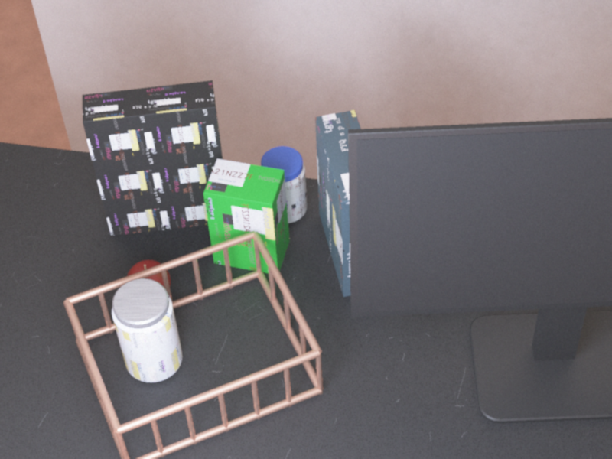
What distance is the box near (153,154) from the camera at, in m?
Along the camera's viewing axis, the box near (153,154) is 1.78m out.
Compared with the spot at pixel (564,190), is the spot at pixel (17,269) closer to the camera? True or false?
false
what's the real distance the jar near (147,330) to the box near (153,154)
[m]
Straight-line distance, the jar near (147,330) to the box near (153,154): 0.27m.
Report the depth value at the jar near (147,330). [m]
By my estimate, the jar near (147,330) is 1.64m from the camera.
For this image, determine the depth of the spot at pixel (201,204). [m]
The z-distance from the camera to the spot at pixel (201,204) is 1.87m.
